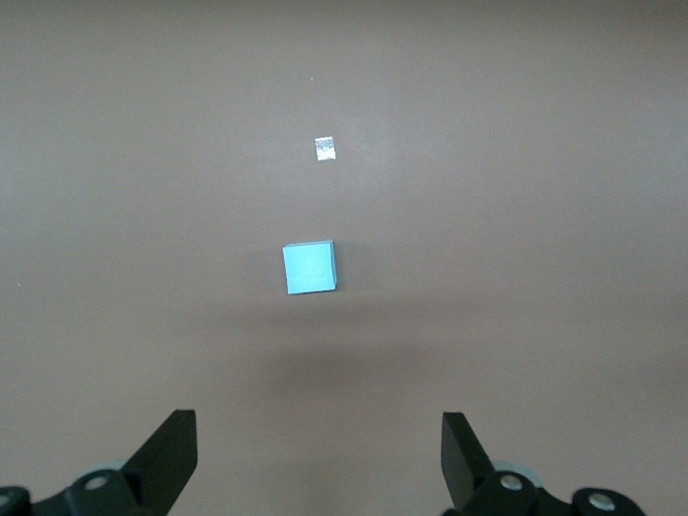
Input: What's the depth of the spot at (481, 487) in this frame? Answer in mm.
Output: 109 millimeters
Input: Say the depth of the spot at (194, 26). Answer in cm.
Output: 53.9 centimeters
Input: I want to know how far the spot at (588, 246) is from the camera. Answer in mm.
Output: 581 millimeters
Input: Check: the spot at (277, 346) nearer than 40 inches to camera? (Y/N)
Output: Y
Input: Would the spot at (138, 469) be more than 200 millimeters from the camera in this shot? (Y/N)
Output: N
